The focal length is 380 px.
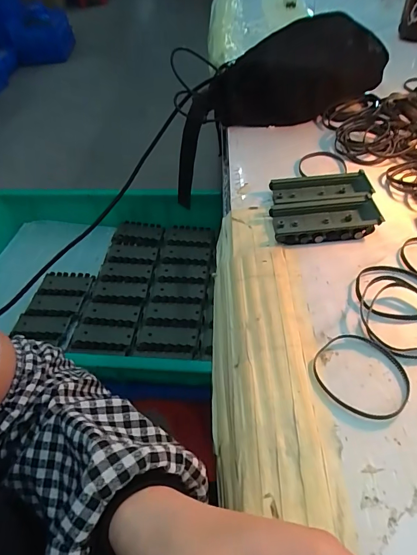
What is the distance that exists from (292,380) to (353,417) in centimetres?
4.5

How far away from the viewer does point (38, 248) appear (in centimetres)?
76.8

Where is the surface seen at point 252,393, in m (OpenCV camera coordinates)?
(0.030, 0.079, 0.261)

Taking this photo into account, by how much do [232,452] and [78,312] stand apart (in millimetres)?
433

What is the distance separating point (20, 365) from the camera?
0.953 ft

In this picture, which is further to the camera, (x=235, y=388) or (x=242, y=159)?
(x=242, y=159)

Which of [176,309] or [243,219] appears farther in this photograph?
[176,309]

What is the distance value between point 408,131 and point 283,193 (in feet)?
0.626

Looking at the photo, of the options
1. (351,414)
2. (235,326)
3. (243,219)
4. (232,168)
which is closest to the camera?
(351,414)

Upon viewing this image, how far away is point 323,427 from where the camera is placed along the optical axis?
244mm

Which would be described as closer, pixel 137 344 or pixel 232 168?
pixel 232 168

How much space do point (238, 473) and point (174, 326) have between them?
0.353 metres

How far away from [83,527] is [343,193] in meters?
0.354

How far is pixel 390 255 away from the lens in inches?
13.55

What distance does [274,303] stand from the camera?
12.20 inches

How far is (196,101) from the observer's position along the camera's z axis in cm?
52.3

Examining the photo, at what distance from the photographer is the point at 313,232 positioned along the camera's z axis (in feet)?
1.170

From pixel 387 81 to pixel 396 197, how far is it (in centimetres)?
47.3

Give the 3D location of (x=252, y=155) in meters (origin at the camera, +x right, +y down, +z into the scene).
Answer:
(0.055, -0.155, 0.481)

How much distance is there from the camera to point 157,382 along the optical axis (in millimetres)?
494

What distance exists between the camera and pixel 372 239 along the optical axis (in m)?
0.360

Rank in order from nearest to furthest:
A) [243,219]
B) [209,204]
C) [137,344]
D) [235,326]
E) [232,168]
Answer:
[235,326]
[243,219]
[232,168]
[137,344]
[209,204]

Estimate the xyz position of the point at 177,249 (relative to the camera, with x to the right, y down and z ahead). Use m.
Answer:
(-0.057, -0.051, 0.693)
